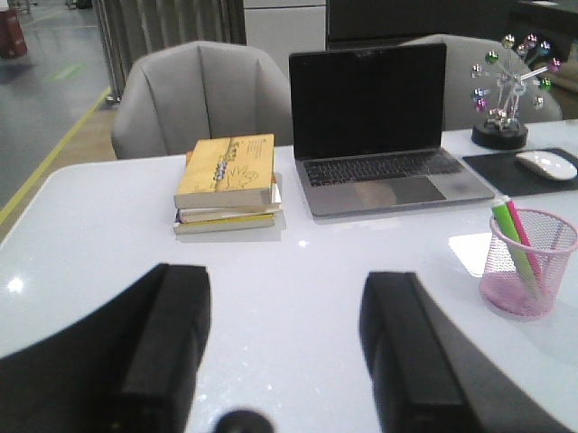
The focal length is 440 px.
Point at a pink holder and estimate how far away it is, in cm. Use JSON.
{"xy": [522, 274], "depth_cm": 47.8}
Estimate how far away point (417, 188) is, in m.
0.758
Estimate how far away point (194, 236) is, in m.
0.671
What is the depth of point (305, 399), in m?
0.427
